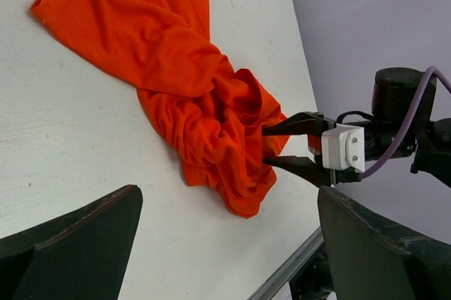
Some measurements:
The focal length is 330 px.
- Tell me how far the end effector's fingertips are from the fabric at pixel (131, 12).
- 31.2cm, roughly.
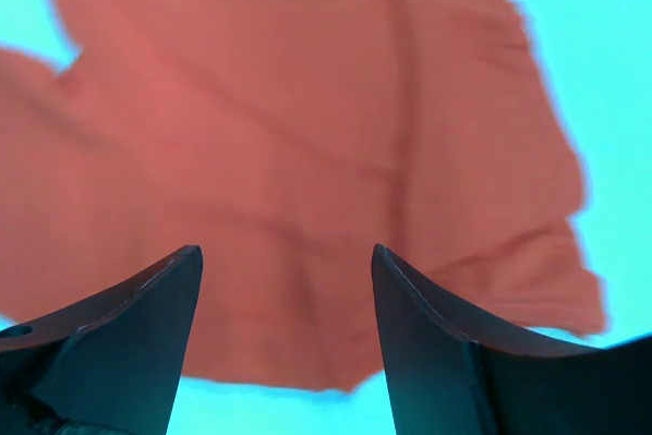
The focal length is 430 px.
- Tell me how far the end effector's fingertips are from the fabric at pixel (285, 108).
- 16.4cm, roughly.
